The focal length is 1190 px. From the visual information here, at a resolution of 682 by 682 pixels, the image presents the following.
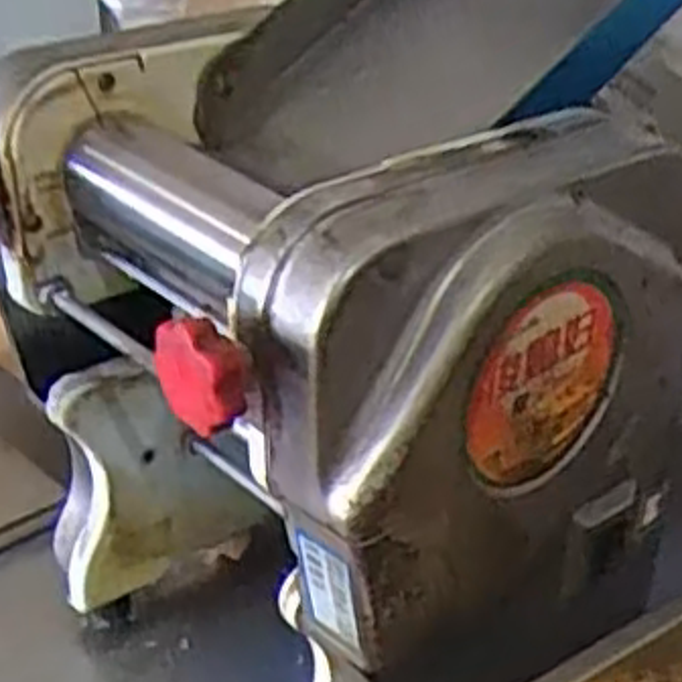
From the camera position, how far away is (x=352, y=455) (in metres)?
0.461

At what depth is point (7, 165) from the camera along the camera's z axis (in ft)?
1.922

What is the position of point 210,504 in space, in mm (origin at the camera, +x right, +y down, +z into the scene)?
(-85, 107, 778)

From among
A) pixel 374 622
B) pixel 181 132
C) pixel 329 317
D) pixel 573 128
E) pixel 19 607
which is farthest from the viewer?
pixel 19 607

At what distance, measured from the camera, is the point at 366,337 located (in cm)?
44.9

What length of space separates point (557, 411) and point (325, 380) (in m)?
0.127

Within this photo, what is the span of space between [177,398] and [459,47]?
33.9cm

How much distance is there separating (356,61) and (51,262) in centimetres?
19.6

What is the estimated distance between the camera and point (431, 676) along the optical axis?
580 mm

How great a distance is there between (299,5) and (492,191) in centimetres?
24.3

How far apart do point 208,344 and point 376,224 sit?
7.7 cm

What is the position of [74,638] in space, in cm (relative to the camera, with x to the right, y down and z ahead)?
(-16.9, 18.8, 75.2)

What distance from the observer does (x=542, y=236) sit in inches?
18.93

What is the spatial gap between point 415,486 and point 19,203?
0.256 m

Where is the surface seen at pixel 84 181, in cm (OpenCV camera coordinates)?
(-12.4, -7.7, 60.2)

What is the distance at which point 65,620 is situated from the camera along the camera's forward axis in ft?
2.480

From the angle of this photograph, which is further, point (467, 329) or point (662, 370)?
point (662, 370)

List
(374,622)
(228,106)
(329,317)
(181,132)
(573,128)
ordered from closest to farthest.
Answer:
(329,317)
(374,622)
(573,128)
(181,132)
(228,106)

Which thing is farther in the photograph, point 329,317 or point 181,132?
point 181,132

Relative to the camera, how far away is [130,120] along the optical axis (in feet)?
1.962

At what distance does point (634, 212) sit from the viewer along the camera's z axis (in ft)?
1.833

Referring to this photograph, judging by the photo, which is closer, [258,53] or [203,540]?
[258,53]

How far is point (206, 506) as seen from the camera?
0.777m
